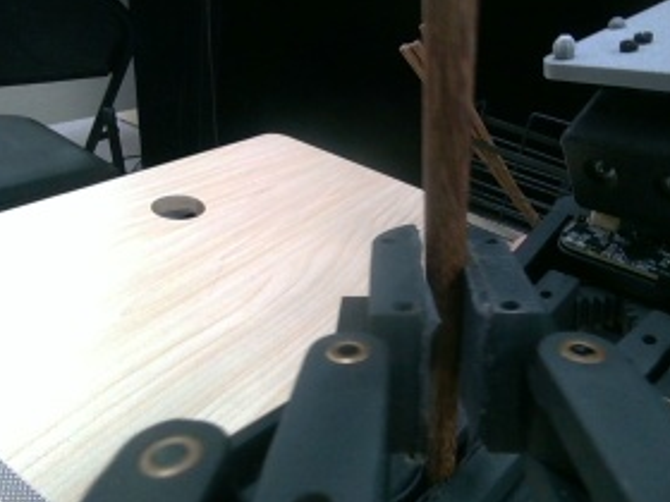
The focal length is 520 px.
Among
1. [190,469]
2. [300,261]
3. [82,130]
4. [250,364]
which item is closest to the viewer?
[190,469]

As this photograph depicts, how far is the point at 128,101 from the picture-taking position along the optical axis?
1713mm

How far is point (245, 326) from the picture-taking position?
1.288 ft

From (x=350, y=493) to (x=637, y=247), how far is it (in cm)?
12.6

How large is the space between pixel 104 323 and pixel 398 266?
33.5 cm

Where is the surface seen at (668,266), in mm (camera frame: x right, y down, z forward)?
(89, 4, 130)

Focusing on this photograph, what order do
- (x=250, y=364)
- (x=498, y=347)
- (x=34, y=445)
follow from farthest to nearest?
(x=250, y=364)
(x=34, y=445)
(x=498, y=347)

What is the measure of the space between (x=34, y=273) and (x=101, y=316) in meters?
0.074

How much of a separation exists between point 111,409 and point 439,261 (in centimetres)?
28.6

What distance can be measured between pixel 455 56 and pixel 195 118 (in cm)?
163.9

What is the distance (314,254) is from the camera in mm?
487

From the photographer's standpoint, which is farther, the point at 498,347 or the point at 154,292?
the point at 154,292

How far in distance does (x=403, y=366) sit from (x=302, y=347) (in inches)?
12.24

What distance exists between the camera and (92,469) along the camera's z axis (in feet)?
0.933

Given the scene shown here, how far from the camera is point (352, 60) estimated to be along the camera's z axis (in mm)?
1267

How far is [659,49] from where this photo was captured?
4.63 inches

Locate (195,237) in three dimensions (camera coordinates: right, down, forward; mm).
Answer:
(-125, -12, 484)

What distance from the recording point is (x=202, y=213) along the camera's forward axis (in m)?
0.521

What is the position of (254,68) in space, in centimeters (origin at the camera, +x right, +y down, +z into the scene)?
(-22.4, -51.9, 148.2)

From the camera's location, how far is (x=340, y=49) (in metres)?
1.273

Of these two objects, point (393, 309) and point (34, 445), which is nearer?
point (393, 309)

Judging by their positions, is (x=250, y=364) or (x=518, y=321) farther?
(x=250, y=364)

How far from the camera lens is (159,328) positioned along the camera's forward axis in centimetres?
37.8
